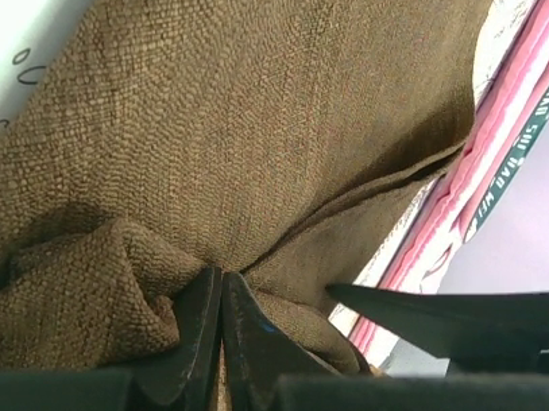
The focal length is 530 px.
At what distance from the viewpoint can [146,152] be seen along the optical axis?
0.099 meters

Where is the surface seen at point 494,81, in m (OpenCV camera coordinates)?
(0.147, -0.083, 0.370)

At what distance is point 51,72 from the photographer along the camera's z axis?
7.6cm

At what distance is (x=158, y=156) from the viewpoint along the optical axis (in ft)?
0.338

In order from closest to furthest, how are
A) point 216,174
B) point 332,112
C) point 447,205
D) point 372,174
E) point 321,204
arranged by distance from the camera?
point 216,174 → point 332,112 → point 321,204 → point 372,174 → point 447,205

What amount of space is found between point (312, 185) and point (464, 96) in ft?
0.451

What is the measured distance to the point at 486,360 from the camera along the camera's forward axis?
25.0 cm

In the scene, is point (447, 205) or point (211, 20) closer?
point (211, 20)

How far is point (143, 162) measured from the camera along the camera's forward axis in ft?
0.327

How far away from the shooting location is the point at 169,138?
10.3 centimetres

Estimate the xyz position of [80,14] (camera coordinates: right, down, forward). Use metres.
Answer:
(-0.029, -0.029, 0.077)

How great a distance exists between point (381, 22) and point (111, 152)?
105 mm

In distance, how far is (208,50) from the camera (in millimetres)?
100

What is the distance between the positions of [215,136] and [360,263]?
7.03 inches

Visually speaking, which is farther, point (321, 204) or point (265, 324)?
point (321, 204)

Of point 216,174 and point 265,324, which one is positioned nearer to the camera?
point 265,324

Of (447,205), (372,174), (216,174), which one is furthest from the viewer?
(447,205)

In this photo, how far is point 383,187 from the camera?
242mm

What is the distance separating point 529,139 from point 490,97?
26.0 cm

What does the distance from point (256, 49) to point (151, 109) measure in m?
0.032

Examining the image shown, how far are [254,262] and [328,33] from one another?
0.243 ft

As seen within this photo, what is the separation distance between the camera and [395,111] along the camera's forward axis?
21.8 centimetres

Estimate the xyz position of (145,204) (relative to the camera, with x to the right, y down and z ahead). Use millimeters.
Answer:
(-27, 0, 107)
